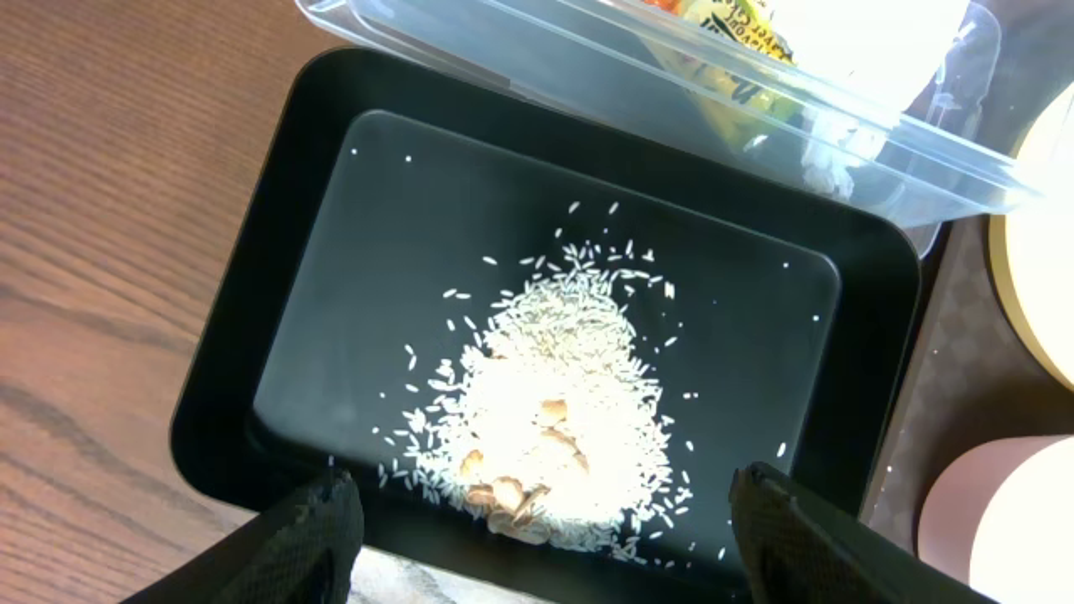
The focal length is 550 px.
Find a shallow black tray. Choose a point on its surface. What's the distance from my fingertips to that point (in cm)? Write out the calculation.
Where the fingertips would meet: pixel (536, 496), depth ≈ 9.5 cm
Shallow black tray: pixel (427, 175), depth ≈ 25.4 cm
Forward = object depth − fingertip depth = 25.4 − 9.5 = 15.9 cm
Right of the fingertips ≈ -5.2 cm
Down from the fingertips ≈ -9.3 cm
Total distance = √(forward² + right² + down²) = √(15.9² + (-5.2)² + (-9.3)²) = 19.1 cm
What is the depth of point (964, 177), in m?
0.17
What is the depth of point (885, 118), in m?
0.16
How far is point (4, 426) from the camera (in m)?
0.24
